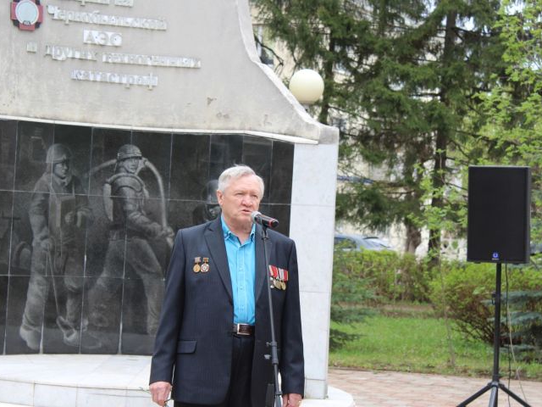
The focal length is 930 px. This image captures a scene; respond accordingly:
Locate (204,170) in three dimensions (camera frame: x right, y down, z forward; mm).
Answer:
(-643, -315, 9040)

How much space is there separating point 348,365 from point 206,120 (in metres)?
4.74

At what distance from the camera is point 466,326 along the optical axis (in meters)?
15.0

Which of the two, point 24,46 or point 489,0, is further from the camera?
point 489,0

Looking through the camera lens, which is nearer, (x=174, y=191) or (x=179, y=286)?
(x=179, y=286)

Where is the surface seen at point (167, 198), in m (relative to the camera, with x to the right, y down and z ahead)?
(-1.01, -0.05, 9.10)

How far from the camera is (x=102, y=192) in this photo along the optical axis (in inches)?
360

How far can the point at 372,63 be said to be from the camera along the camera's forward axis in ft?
76.5

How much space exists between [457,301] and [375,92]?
8.10 m

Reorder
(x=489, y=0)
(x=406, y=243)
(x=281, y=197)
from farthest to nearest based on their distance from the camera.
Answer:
(x=406, y=243) → (x=489, y=0) → (x=281, y=197)

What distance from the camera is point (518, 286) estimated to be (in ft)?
45.8

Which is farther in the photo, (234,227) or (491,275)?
(491,275)

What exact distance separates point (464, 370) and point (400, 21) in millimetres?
13199

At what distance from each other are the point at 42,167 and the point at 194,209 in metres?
1.52

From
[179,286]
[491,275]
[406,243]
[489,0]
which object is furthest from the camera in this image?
[406,243]

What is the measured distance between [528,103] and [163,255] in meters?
4.86

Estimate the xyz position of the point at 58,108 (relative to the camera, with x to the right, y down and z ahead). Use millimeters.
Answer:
(-2056, -920, 9025)

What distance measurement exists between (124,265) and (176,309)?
4.78m

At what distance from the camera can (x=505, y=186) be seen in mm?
7526

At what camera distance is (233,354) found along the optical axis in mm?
4430

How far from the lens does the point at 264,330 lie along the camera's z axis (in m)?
4.46

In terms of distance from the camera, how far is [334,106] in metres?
22.5

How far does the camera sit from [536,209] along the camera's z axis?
11841mm
